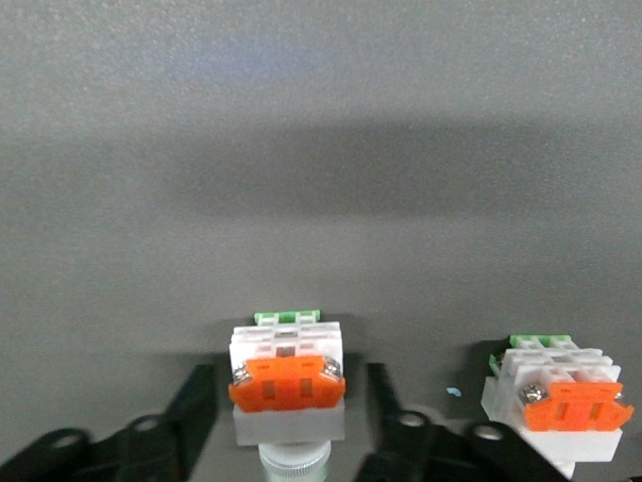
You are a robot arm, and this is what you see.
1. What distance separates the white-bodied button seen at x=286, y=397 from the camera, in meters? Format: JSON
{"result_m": 0.131}
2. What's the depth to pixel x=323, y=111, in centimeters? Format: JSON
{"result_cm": 13.0}
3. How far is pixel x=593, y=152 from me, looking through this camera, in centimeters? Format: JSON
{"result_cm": 13.8}
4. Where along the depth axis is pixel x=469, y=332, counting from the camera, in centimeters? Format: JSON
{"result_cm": 16.0}
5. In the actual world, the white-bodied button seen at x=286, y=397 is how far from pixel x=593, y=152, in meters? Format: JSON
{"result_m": 0.130}
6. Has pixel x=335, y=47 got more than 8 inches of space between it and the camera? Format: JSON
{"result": false}
